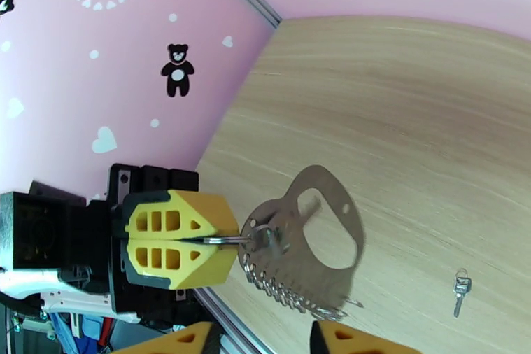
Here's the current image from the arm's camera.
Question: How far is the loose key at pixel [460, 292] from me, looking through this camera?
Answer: 294mm.

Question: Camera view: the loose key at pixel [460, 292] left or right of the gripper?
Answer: Right.

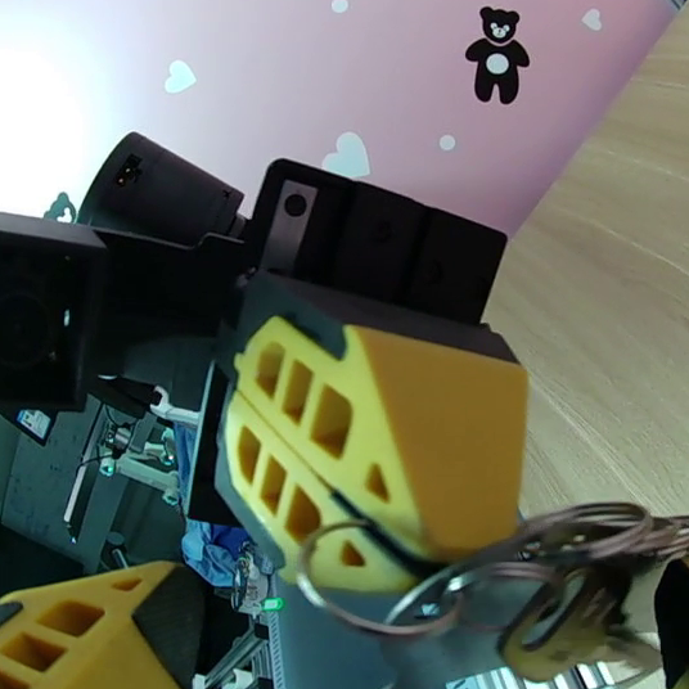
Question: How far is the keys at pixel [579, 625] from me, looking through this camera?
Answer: 76mm.

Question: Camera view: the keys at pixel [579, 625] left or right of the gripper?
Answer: Right.

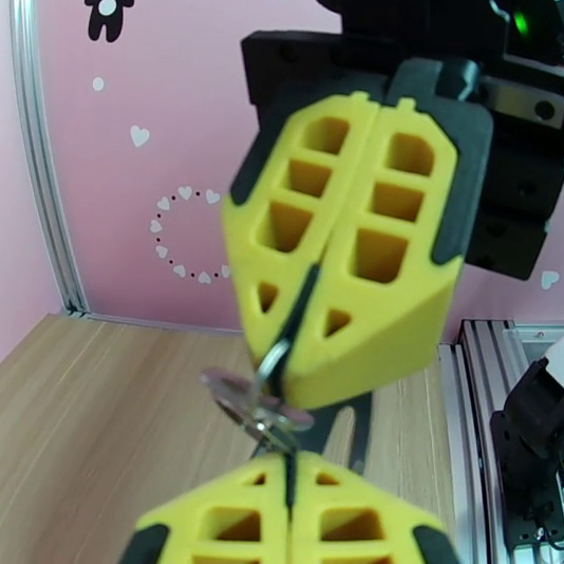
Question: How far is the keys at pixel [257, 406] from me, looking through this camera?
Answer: 81mm.

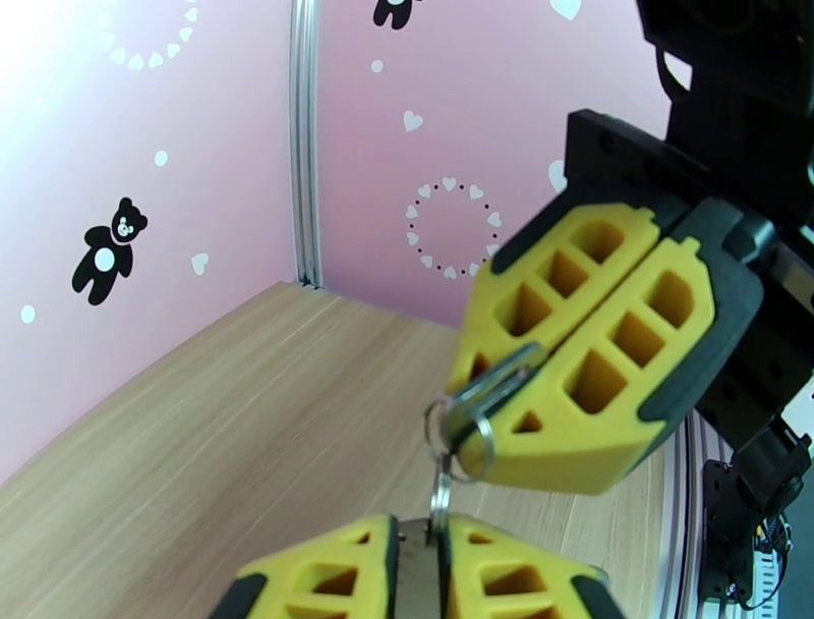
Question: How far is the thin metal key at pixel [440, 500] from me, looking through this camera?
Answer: 87mm.

